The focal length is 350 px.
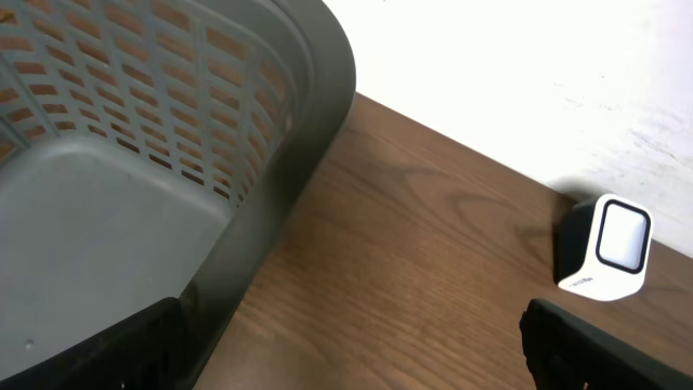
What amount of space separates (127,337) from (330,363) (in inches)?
12.80

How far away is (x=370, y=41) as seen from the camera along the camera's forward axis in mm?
449

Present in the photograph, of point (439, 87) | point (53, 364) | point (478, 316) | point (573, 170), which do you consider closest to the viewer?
point (53, 364)

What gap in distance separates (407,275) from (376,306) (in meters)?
0.056

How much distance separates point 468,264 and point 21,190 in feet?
1.643

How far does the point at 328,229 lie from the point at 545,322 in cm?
35.0

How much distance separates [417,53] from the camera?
17.27 inches

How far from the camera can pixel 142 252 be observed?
0.353 m

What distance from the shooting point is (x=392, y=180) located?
0.478 m

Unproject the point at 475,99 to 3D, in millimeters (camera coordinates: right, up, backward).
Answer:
(167, 127, -463)

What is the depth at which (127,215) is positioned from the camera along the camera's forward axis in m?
0.362

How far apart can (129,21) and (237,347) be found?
11.51 inches

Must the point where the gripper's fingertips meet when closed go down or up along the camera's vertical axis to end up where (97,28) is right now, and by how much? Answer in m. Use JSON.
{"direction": "up", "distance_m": 0.142}

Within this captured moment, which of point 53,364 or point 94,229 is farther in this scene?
point 94,229

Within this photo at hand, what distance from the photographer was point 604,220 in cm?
43.8

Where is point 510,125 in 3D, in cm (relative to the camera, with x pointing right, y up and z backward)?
(22.0, 9.6, -47.9)

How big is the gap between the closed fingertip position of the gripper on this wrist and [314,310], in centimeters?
30.3

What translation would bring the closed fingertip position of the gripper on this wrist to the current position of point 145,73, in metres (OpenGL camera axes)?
(-0.143, 0.120, -0.152)

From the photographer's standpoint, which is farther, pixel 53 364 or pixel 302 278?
pixel 302 278

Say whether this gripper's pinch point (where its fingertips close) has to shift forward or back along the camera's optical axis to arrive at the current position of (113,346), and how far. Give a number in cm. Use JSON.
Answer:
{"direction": "back", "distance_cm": 2.4}

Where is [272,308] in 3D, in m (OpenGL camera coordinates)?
(-0.082, -0.119, -0.372)

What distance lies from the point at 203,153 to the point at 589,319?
51.9 cm

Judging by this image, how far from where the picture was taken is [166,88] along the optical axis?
0.252 meters

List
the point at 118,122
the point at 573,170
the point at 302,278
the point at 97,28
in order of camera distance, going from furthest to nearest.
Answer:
the point at 573,170 > the point at 302,278 > the point at 118,122 > the point at 97,28

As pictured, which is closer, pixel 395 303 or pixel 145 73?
pixel 145 73

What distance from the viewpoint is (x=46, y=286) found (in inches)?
12.69

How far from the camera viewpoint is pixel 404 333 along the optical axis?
0.397 meters
